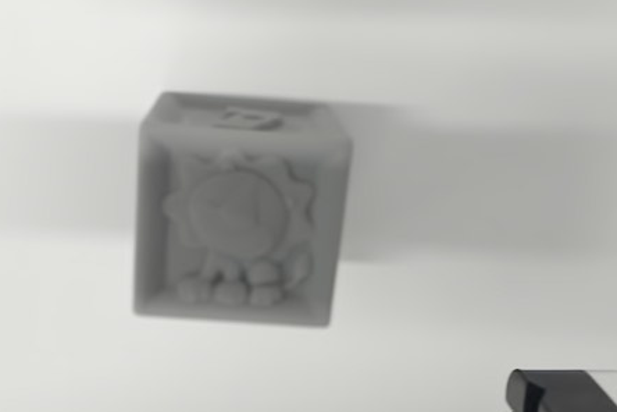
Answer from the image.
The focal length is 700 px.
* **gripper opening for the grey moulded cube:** 0.053 meters.
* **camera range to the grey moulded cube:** 0.181 meters.
